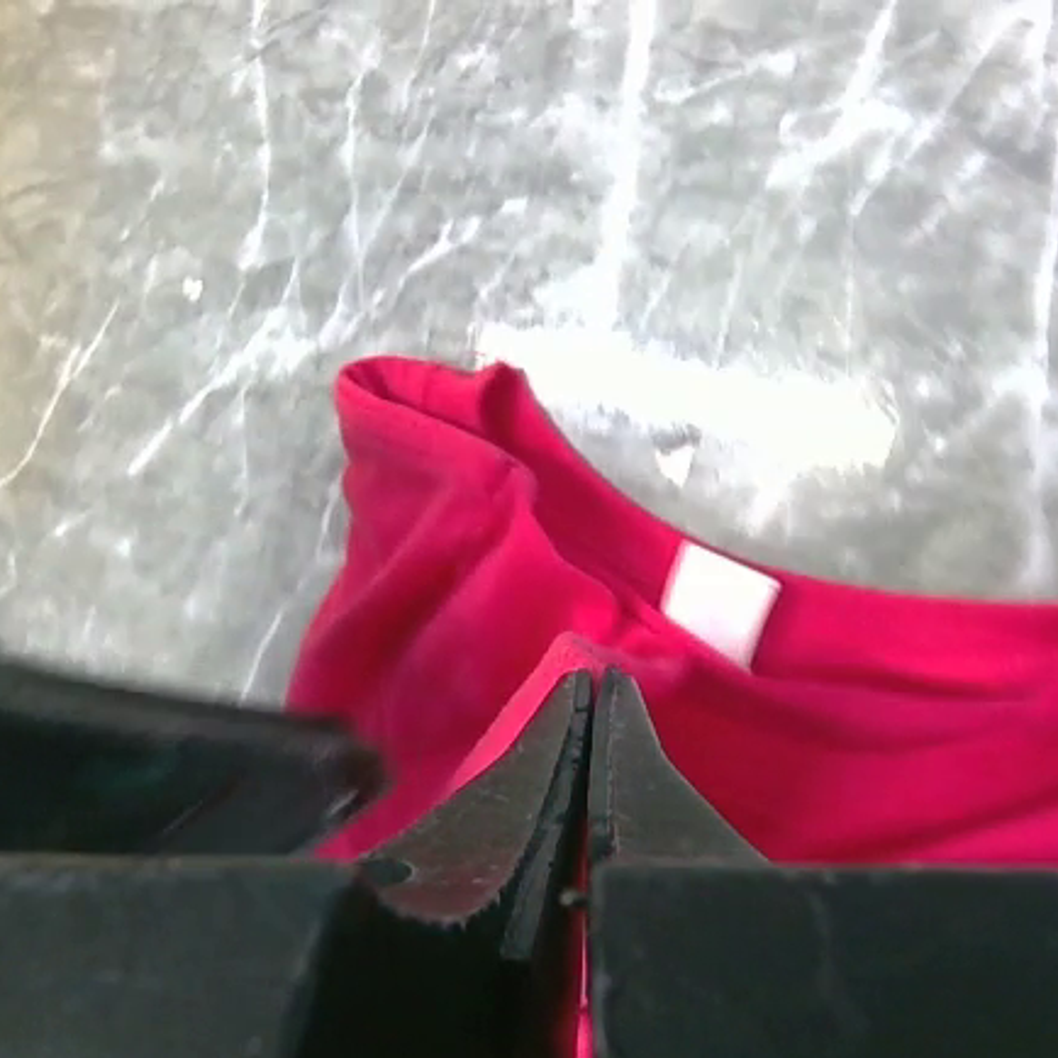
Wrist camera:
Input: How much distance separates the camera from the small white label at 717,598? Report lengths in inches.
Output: Around 9.6 in.
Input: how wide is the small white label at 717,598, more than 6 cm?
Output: No.
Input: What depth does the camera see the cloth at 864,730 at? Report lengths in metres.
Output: Around 0.229 m.
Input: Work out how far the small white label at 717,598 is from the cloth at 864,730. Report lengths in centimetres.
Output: Around 4.8 cm.
